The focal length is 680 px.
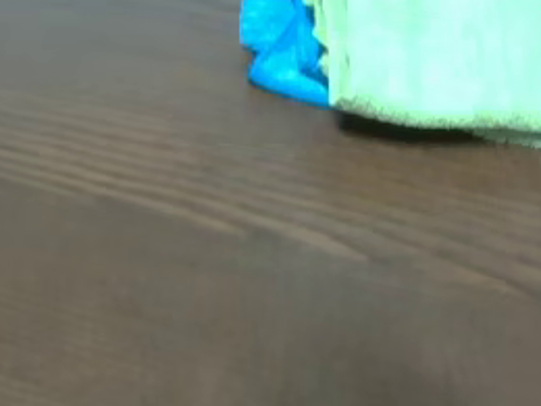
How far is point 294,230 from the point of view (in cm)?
33.8

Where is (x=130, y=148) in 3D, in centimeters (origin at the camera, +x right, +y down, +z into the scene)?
(-7.8, -3.0, 38.6)

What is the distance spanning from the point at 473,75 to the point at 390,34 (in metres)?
0.052

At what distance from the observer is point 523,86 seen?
0.375 m

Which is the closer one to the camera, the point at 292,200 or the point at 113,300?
the point at 113,300

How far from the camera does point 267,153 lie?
38.6cm

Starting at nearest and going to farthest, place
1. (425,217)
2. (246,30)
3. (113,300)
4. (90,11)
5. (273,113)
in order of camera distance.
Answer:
(113,300)
(425,217)
(273,113)
(246,30)
(90,11)

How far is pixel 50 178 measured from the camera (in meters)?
0.364

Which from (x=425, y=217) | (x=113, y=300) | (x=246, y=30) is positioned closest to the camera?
(x=113, y=300)

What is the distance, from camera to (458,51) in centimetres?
38.1

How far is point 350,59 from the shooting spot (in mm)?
368

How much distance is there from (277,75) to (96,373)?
0.224 m

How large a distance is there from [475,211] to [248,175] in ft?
0.402

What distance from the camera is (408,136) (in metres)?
0.404

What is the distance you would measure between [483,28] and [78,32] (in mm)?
273

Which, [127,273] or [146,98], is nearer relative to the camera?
[127,273]

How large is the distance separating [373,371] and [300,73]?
20.7 centimetres

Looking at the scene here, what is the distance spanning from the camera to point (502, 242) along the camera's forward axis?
0.336 m

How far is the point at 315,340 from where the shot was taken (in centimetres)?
28.6

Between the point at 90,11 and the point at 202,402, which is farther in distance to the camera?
the point at 90,11

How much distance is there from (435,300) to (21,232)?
19.9 centimetres

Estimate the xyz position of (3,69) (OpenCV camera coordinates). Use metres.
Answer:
(-0.168, -0.083, 0.445)

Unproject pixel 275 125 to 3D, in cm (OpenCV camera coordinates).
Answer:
(0.4, -4.5, 40.7)
